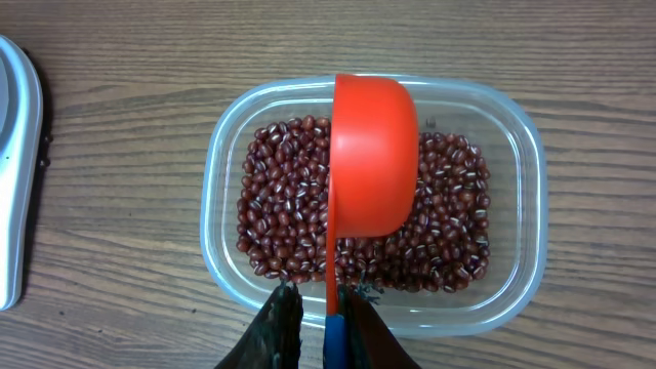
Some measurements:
**In which lateral direction, left or right, does the bowl near (463, 108) sit relative to the gripper?**
Right

**In which lateral direction, left or right, does the scale near (22, 97) sit relative to the gripper?**
Left

**What's the distance from my viewpoint to the scale near (22, 97) (cm)?**
25.0 cm

**Estimate how much forward motion is left before the fingertips draw even with the bowl near (463, 108). [cm]**
8.7 cm

